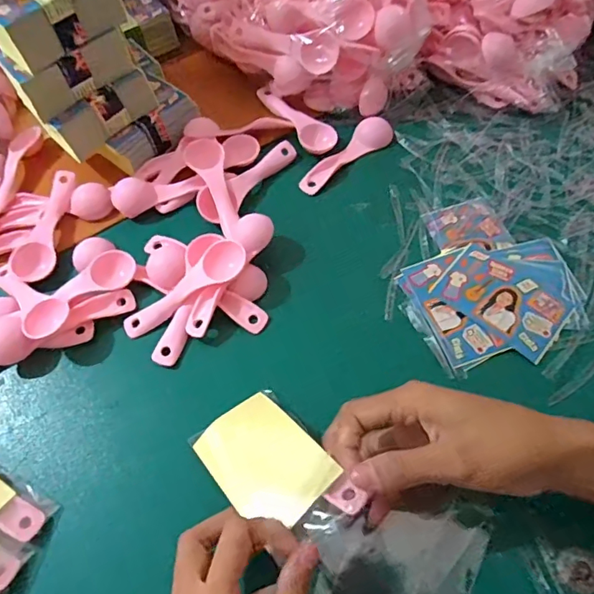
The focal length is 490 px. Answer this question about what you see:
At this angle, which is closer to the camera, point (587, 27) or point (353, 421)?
point (353, 421)

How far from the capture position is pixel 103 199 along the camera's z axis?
1.450 feet

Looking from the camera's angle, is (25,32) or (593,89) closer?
(25,32)

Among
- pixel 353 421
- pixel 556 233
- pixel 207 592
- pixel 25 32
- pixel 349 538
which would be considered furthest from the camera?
pixel 556 233

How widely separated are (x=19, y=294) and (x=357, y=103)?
35.4cm

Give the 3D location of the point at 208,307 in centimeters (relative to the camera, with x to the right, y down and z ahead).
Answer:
(-6.9, 0.8, 37.8)

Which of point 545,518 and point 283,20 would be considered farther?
point 283,20

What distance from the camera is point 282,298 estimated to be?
400mm

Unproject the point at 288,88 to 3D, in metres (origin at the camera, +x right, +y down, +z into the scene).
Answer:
(-0.009, -0.206, 0.481)

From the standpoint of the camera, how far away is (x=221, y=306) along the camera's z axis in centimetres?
38.3

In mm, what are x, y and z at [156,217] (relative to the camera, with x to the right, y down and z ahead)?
(-128, -72, 440)

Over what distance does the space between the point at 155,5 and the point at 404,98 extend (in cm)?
29.6

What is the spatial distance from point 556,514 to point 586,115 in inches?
14.67

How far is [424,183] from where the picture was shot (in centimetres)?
45.3

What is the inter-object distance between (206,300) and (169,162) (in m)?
0.156

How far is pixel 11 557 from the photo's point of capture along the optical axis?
0.309 metres

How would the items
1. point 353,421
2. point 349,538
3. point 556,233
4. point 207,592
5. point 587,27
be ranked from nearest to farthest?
point 207,592
point 353,421
point 349,538
point 556,233
point 587,27

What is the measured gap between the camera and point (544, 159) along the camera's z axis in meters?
0.455

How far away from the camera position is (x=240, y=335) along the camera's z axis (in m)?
0.382

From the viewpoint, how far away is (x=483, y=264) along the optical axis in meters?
0.396

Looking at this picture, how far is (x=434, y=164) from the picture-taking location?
0.463 metres

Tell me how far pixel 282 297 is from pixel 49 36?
0.267 m

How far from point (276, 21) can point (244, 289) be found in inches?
10.09
